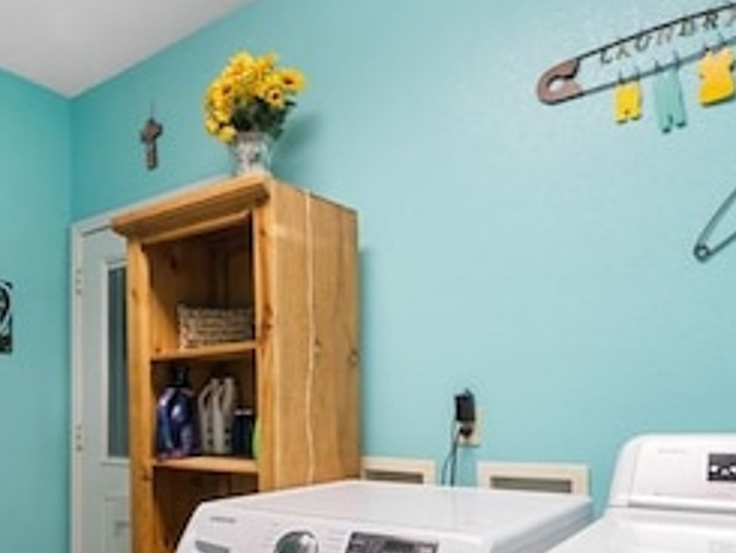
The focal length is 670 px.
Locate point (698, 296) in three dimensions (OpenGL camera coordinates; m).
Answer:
(0.74, -0.08, -1.71)

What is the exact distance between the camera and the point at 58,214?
301 centimetres

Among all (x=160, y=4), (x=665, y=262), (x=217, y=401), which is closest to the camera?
(x=665, y=262)

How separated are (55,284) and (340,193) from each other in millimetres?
1517

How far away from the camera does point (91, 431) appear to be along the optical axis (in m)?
2.82

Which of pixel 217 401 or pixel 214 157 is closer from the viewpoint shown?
pixel 217 401

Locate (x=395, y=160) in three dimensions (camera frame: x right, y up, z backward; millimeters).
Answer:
(49, 316, -2196)

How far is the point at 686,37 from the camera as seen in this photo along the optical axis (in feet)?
6.03

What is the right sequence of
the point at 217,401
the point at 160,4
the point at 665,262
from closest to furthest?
1. the point at 665,262
2. the point at 217,401
3. the point at 160,4

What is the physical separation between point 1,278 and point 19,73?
35.2 inches

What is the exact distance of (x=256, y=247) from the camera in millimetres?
1848

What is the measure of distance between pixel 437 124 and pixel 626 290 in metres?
0.73

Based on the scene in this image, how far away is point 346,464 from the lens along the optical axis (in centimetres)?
198

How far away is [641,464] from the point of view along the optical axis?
4.55ft

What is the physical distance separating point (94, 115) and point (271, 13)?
103 centimetres

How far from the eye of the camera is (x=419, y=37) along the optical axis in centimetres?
222

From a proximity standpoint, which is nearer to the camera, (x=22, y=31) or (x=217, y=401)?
(x=217, y=401)

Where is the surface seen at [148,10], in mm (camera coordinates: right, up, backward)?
(-844, 932, -2615)

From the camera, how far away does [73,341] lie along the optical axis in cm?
293

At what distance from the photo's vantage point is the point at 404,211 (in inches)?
84.8

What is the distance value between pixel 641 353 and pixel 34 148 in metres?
2.59

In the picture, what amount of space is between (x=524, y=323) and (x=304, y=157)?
0.96 m

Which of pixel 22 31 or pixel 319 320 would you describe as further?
pixel 22 31
